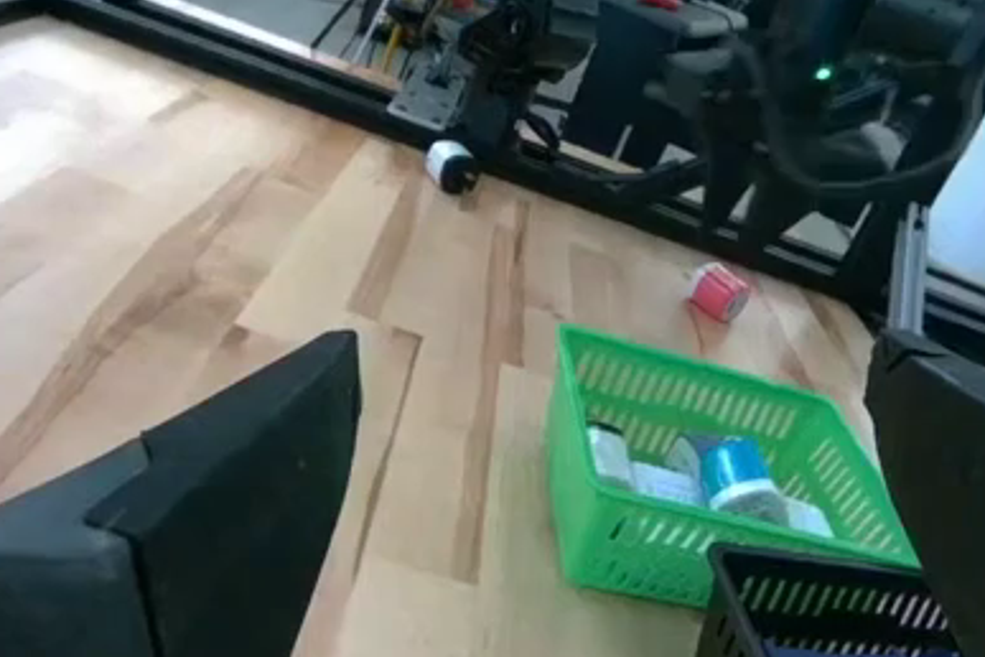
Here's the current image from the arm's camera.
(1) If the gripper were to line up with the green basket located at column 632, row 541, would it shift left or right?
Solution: Right, I think.
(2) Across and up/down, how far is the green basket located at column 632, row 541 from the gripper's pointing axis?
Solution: Move the gripper 22 mm right and 157 mm down.
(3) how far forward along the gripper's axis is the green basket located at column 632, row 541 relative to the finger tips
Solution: Around 145 mm forward.
